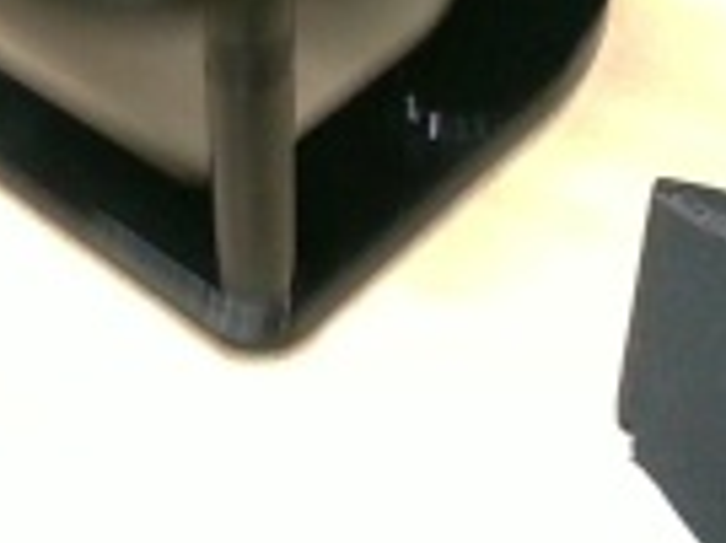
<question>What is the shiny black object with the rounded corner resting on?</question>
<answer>a pale, bright surface</answer>
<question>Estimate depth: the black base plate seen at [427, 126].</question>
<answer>~0.291 metres</answer>
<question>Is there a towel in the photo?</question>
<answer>No, there is no towel in view.</answer>
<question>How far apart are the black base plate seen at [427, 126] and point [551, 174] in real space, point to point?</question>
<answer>~0.033 metres</answer>
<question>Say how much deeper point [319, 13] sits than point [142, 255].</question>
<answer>~0.075 metres</answer>
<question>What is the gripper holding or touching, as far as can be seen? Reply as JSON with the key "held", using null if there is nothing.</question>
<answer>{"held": null}</answer>
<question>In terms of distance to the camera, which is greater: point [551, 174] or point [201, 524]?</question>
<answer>point [551, 174]</answer>
